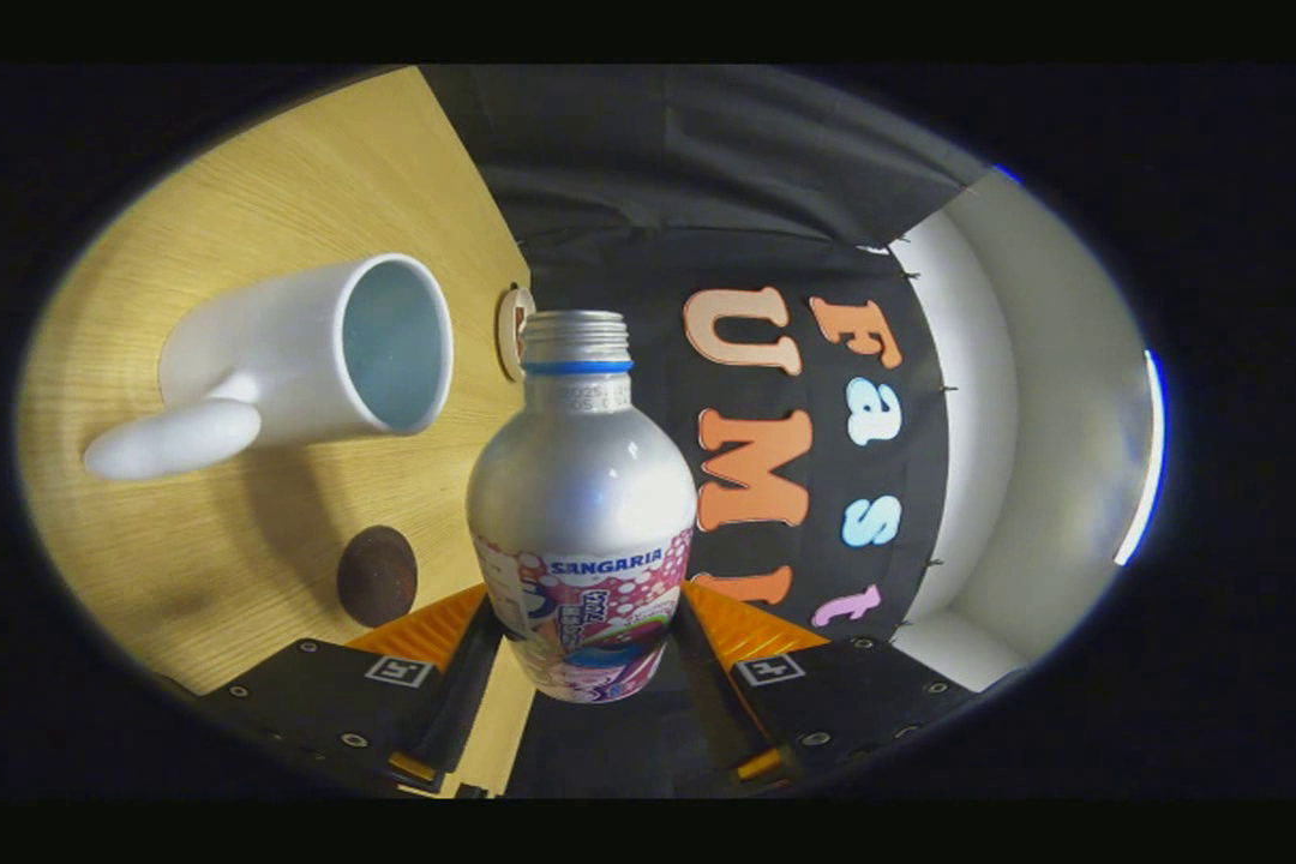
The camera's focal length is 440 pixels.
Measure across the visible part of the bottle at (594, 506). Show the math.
True size ~ 5.3 cm
Edge pixels: (467, 506), (695, 506)
Size in pixels = 695 - 467 = 228 px
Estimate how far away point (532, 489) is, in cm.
8.8
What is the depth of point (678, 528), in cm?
9.7
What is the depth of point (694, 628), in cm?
10.4
